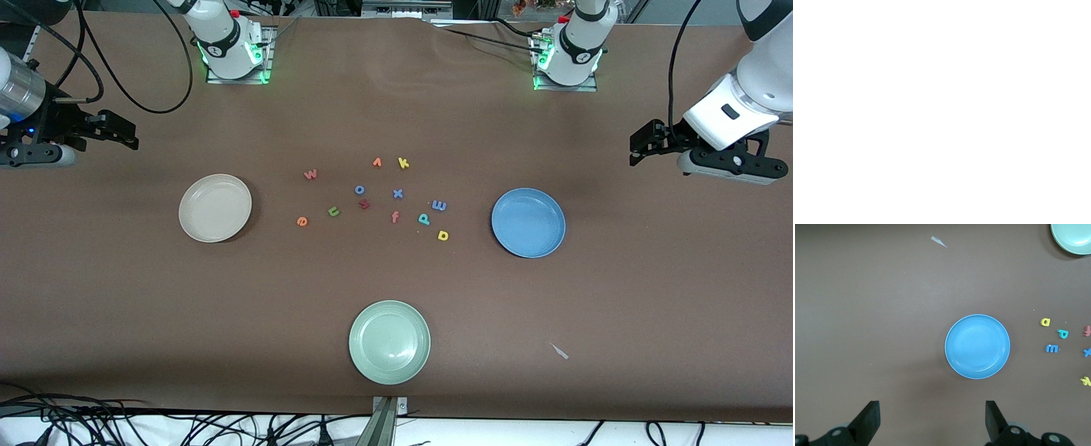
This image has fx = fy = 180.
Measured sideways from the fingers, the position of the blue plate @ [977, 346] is 11.2 centimetres to the right.
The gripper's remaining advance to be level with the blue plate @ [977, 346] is 39.3 centimetres.
